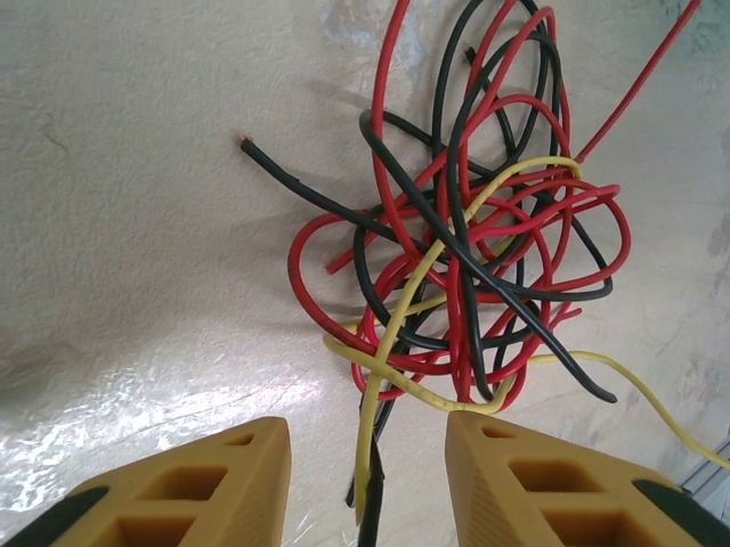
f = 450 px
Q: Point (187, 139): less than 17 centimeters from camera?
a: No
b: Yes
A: b
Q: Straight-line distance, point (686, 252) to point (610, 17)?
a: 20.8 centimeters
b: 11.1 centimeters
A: a
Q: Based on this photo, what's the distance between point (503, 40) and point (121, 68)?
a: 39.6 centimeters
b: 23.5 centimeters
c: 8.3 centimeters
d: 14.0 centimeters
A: d
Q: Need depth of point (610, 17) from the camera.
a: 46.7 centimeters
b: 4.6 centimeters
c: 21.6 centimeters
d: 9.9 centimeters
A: c
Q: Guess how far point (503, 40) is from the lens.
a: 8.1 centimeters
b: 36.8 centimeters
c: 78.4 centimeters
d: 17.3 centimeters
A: d
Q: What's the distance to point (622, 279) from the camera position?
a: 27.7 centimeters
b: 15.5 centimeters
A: a
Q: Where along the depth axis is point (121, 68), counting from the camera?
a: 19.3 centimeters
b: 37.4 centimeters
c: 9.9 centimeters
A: c
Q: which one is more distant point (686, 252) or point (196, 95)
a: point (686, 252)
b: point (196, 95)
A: a
